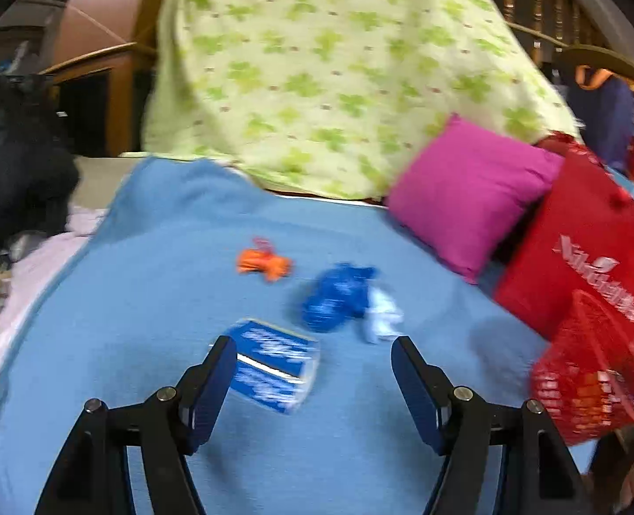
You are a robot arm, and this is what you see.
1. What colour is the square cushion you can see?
The cushion is magenta pink.
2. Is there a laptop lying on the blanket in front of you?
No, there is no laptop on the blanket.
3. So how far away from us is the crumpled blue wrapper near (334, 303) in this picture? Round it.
~28 centimeters.
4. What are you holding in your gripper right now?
Nothing
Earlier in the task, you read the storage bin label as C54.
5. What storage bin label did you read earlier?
C54
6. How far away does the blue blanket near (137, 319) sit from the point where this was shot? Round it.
~25 centimeters.
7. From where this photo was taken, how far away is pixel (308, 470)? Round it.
~16 centimeters.
